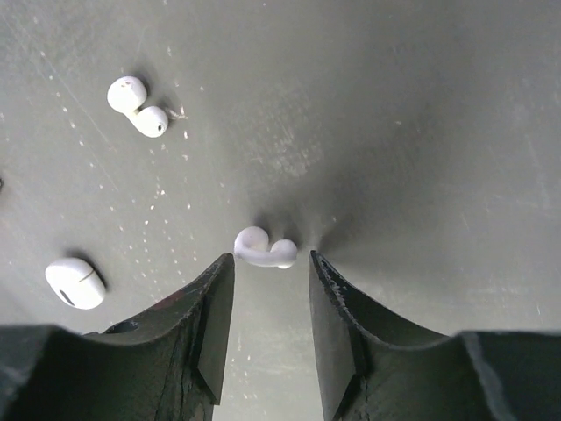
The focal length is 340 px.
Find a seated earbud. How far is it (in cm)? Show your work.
Position in the image: (252, 241)
Opposite edges: (236, 237), (294, 262)
Size in pixels = √((294 − 236)² + (262 − 237)²) = 63 px
Real size ≈ 2.9 cm
Distance from the camera = focal length × real size ÷ size in pixels = 340 × 2.9 ÷ 63 = 15.7 cm
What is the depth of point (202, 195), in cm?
17.0
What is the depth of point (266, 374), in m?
0.23
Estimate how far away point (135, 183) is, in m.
0.19
